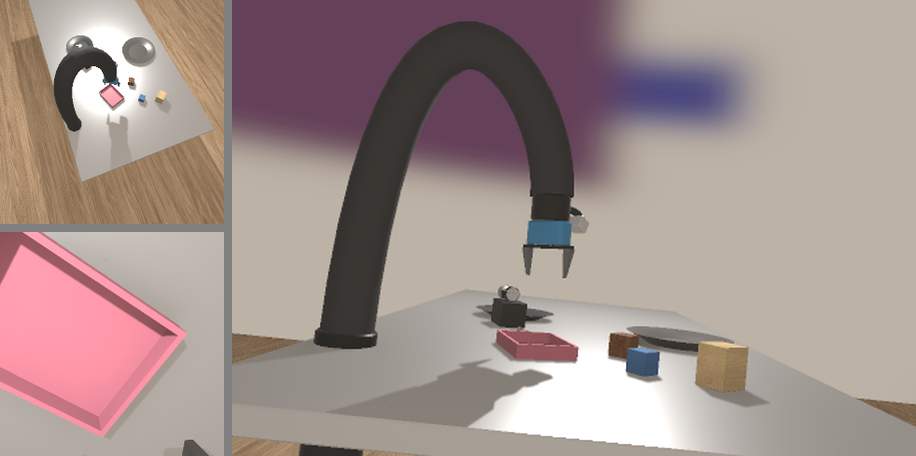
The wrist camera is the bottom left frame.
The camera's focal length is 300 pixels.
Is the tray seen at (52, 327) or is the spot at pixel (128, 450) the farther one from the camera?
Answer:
Probably the spot at pixel (128, 450).
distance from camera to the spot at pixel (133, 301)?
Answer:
Looks like 20.3 centimeters.
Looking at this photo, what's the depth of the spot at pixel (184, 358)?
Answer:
The camera is 25.1 centimeters from the spot at pixel (184, 358).
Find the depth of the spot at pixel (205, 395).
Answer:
About 26.8 centimeters.
